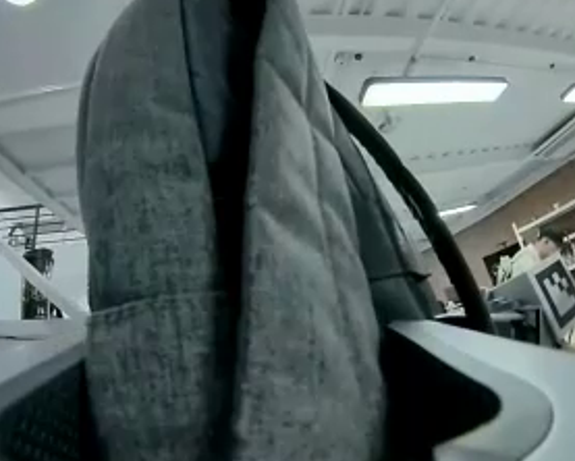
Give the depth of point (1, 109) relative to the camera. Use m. The camera is 1.28 metres from point (1, 109).
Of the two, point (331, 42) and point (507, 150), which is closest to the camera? Point (331, 42) is closest.
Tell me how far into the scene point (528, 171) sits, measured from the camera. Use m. It's 3.25 metres away.
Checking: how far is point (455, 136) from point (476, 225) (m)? I get 1.85 metres.
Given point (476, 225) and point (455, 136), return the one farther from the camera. My answer is point (476, 225).
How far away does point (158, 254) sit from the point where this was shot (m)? It's 0.08 metres away.
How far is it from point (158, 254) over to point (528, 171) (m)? The distance is about 4.36 metres.
